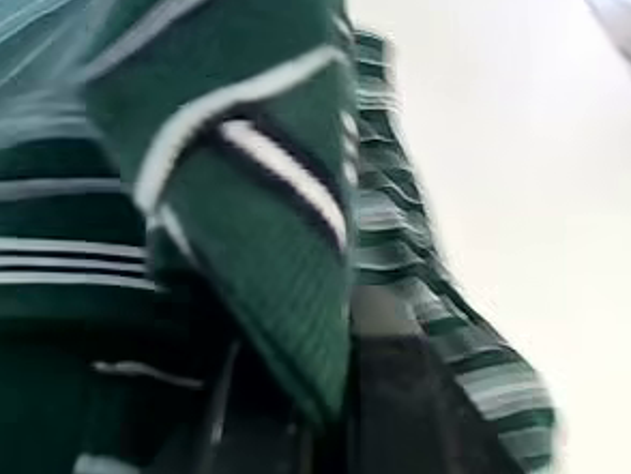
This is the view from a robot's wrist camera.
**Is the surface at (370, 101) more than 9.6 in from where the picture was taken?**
Yep

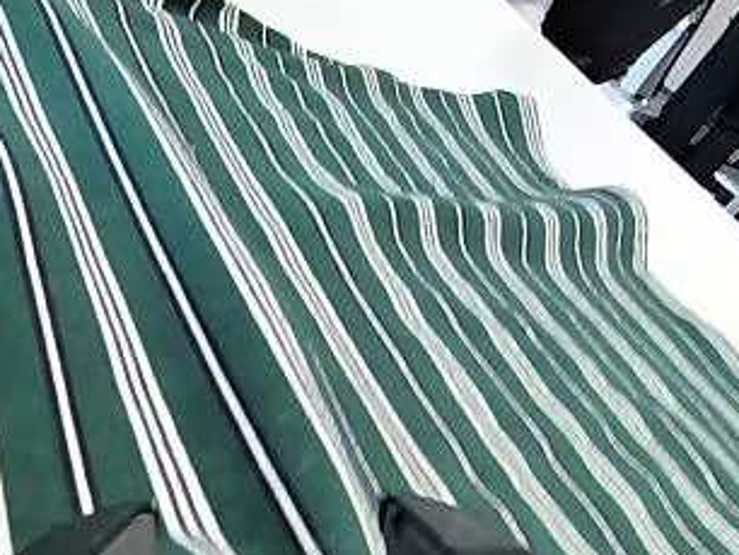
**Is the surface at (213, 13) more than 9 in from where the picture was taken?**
Yep

